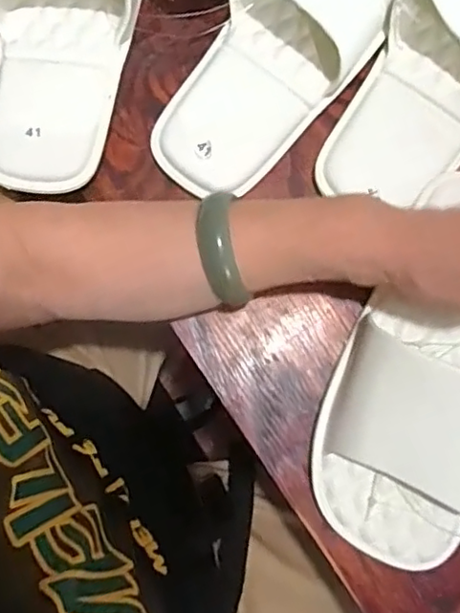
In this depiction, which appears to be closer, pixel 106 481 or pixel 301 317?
pixel 106 481

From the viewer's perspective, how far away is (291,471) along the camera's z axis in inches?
14.63

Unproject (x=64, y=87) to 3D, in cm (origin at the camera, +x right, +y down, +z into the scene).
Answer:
(-10.9, -14.5, 38.7)

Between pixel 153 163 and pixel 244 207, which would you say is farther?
pixel 153 163

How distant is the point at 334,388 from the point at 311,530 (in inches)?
3.36

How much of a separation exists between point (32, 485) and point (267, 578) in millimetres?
309

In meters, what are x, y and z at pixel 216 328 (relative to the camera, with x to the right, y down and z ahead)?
(-0.009, 0.014, 0.387)

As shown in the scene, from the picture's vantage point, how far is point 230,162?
38.5 centimetres

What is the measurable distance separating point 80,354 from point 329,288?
234 millimetres

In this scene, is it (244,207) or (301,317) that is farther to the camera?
(301,317)

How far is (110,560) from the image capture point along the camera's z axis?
0.887 ft

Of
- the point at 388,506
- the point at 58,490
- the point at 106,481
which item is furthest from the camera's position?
the point at 388,506

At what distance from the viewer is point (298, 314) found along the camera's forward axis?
38.7cm

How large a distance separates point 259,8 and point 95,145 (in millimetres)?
144

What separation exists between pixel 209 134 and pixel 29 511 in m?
0.24

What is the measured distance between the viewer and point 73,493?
11.23 inches

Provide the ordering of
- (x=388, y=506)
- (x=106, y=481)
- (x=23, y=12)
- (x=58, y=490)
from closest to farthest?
(x=58, y=490)
(x=106, y=481)
(x=388, y=506)
(x=23, y=12)

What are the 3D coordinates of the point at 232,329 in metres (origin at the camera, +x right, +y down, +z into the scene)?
(0.002, 0.014, 0.388)

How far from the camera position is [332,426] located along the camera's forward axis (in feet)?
1.19

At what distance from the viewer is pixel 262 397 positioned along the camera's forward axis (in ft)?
1.26

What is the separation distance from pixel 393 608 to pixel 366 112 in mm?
306

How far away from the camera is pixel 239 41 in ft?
1.28

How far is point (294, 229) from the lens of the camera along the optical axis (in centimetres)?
33.1
